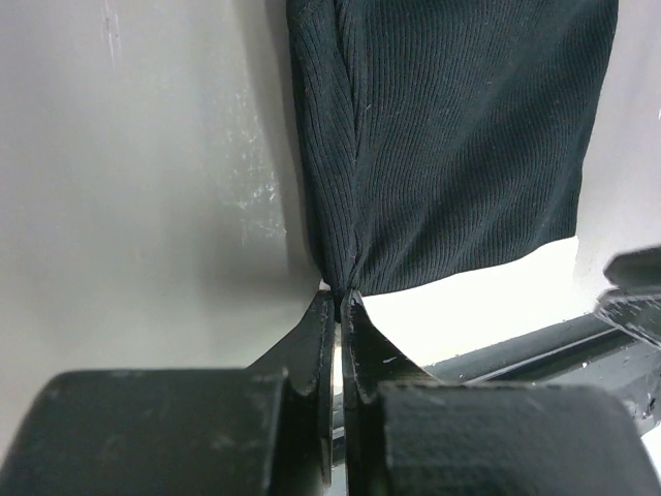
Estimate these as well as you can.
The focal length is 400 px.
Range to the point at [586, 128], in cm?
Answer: Approximately 17.7 cm.
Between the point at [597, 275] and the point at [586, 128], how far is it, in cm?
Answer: Approximately 11.0 cm.
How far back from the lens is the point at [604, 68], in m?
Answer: Approximately 0.167 m.
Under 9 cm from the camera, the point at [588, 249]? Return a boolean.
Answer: False
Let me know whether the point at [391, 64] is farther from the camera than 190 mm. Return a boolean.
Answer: False
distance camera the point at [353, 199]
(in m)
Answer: Approximately 0.135 m.
